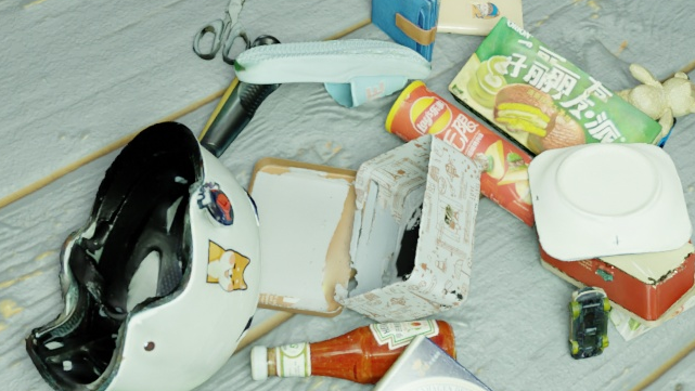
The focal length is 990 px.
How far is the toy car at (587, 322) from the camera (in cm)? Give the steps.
Opposite edges: (589, 287), (587, 358)
Real span across the view ~ 7.5 cm
Span in the image = sqrt((589 - 587)**2 + (358 - 287)**2) = 71 px
Distance from the camera = focal length * real span / span in the image = 990 * 7.5 / 71 = 104.6 cm
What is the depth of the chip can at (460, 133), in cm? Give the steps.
Opposite edges: (393, 101), (530, 194)
Real span across the view ~ 19.3 cm
Span in the image = sqrt((530 - 393)**2 + (194 - 101)**2) = 166 px
Distance from the camera = focal length * real span / span in the image = 990 * 19.3 / 166 = 115.1 cm
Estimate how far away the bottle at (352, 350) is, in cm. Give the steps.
Opposite edges: (252, 376), (454, 338)
Real span across the view ~ 21.0 cm
Span in the image = sqrt((454 - 252)**2 + (376 - 338)**2) = 206 px
Distance from the camera = focal length * real span / span in the image = 990 * 21.0 / 206 = 100.9 cm
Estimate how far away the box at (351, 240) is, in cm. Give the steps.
Opposite edges: (249, 195), (479, 195)
Real span across the view ~ 24.8 cm
Span in the image = 479 - 249 = 230 px
Distance from the camera = focal length * real span / span in the image = 990 * 24.8 / 230 = 106.7 cm
